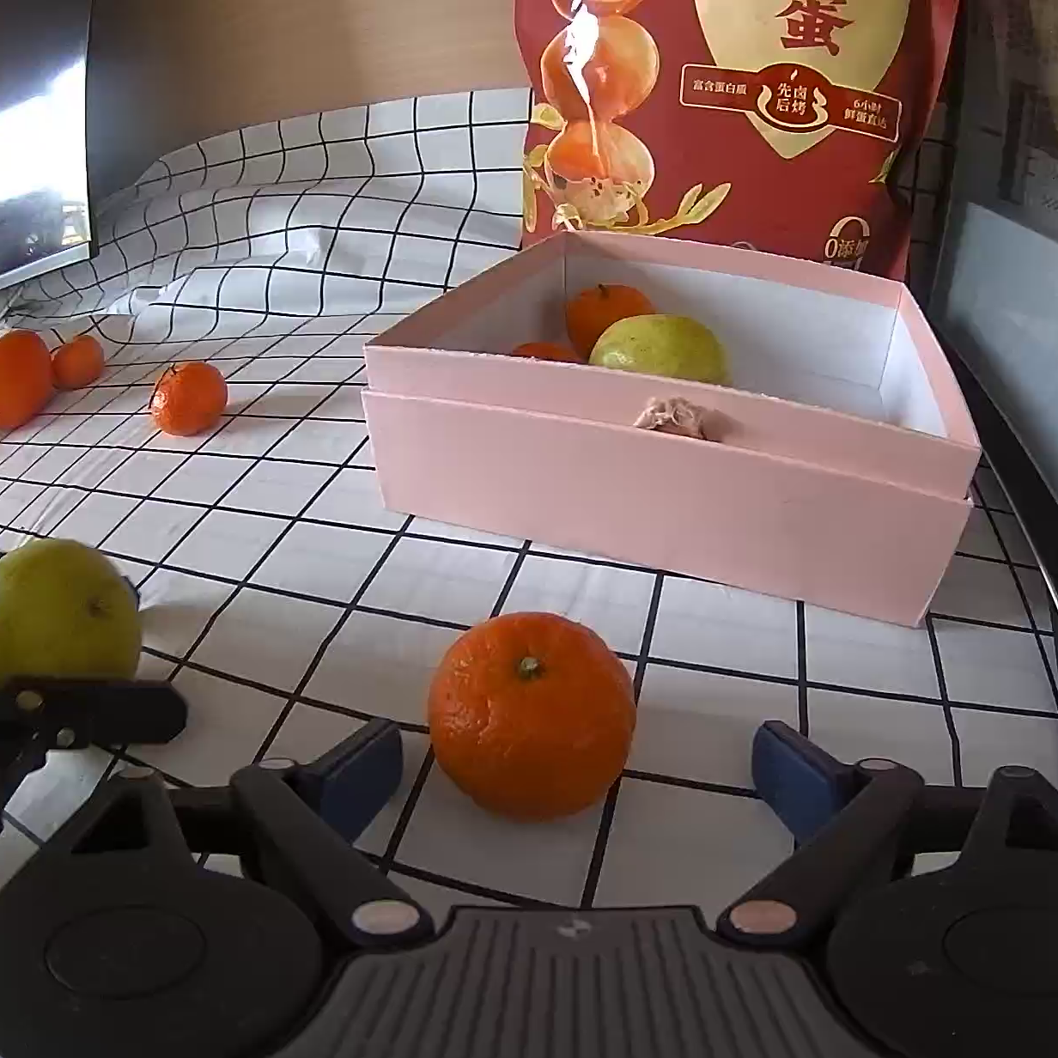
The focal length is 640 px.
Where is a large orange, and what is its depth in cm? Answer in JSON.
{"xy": [532, 713], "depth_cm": 12.5}
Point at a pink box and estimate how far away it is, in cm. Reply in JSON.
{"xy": [654, 506], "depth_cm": 19.6}
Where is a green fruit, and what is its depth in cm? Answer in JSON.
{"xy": [659, 347], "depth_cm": 22.3}
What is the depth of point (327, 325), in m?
0.41
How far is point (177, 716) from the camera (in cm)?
15.4
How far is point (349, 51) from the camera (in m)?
0.37
